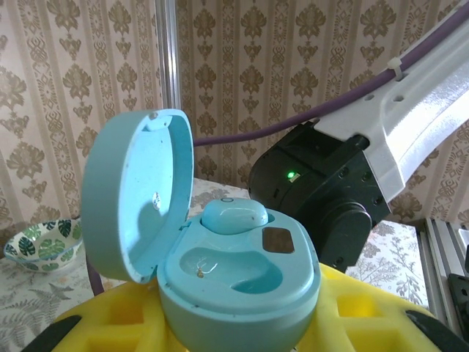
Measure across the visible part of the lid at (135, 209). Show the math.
Actual size ≈ 3.7 cm
Endpoints: (132, 281), (141, 111)
Size in the image = √((141 − 132)² + (281 − 111)²) = 170 px
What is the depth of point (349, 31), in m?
0.62
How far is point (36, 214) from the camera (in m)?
0.58
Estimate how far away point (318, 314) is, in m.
0.06
